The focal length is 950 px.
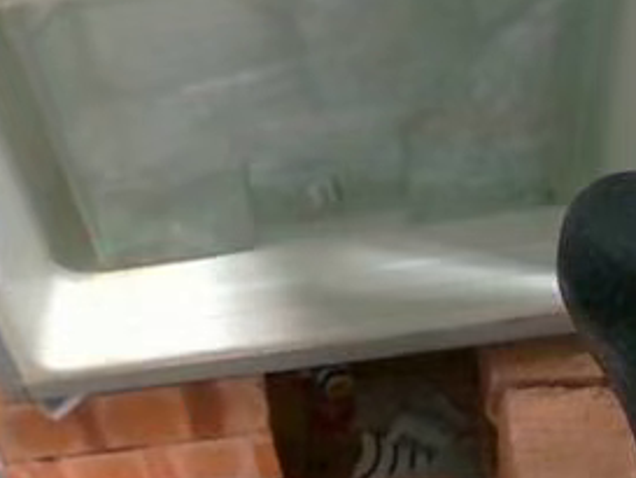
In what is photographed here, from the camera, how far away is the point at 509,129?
63.0 centimetres

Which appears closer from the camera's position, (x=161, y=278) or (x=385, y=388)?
(x=161, y=278)

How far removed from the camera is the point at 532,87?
60.7 centimetres

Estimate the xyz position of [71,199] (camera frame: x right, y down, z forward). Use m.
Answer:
(-0.168, -0.027, 0.627)

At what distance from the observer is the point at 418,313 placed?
24.43 inches

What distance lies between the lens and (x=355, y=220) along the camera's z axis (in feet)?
2.196

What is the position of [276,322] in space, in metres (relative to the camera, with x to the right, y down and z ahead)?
(-0.029, 0.054, 0.624)

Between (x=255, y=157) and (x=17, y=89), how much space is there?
0.160 m

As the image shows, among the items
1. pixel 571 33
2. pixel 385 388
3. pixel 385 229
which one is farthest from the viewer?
pixel 385 388

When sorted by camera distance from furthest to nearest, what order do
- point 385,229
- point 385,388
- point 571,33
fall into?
1. point 385,388
2. point 385,229
3. point 571,33

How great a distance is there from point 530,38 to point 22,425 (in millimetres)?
432

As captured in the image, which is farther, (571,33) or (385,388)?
(385,388)

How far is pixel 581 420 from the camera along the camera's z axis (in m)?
0.614

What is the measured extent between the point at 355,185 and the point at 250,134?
8.6 cm

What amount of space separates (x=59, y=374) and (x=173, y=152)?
0.535ft

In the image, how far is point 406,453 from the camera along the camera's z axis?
0.818 meters

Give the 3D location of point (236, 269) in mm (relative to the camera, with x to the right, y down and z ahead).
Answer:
(-58, 20, 657)

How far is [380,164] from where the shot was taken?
64.1 cm

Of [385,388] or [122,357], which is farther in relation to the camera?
[385,388]

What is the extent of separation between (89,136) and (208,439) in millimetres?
245

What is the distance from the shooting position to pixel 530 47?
585 millimetres

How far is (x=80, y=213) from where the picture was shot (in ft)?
2.077

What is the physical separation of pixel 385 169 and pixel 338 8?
132mm
